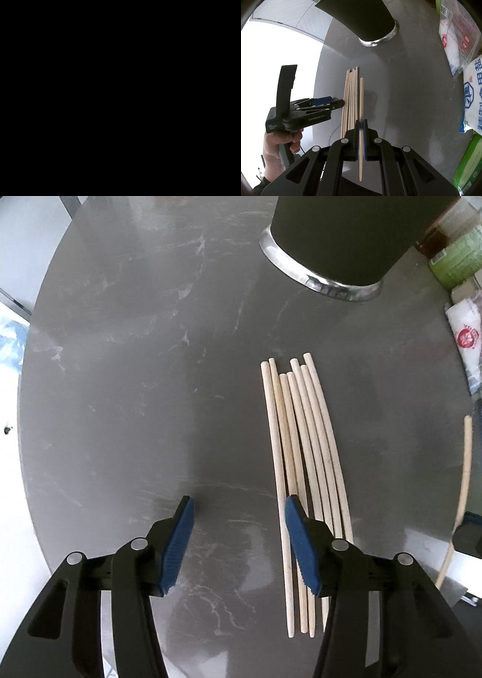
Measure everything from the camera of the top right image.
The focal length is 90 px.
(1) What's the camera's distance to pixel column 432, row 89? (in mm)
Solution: That's 114mm.
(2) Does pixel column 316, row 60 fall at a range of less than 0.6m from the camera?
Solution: nope
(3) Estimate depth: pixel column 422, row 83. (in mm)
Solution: The camera is 124mm from pixel column 422, row 83.
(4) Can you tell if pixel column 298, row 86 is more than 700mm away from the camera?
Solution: yep
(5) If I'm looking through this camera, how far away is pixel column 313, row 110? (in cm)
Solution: It's roughly 13.9cm from the lens.
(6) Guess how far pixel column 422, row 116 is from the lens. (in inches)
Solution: Roughly 4.7in.
